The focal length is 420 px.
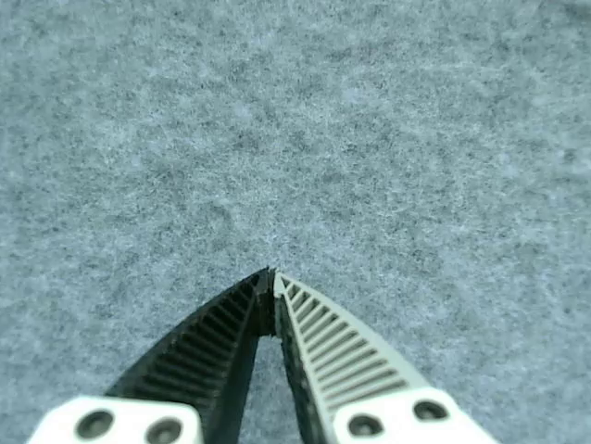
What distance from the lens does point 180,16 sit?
5.59 inches

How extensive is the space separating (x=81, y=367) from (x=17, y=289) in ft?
0.11

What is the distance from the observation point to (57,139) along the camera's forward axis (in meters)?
0.14

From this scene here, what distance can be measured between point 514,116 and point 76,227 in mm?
148

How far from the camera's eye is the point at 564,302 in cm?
13.4

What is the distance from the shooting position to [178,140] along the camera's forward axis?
13.8 cm

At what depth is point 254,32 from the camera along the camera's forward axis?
142mm

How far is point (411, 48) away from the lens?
142 millimetres

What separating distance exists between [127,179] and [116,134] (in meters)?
0.01

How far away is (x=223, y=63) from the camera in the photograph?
0.461ft

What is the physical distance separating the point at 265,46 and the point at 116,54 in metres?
0.05

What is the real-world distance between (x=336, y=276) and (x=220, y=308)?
43 millimetres

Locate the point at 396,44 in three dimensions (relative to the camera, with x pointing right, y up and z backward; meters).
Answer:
(0.034, 0.060, -0.142)

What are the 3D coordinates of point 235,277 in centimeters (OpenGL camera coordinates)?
(-1.9, -1.8, -13.5)

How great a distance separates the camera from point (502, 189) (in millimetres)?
138

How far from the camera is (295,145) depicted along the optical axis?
13.8 centimetres

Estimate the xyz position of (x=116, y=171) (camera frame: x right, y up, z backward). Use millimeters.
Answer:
(-59, 17, -137)

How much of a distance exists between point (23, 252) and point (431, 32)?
15.2cm
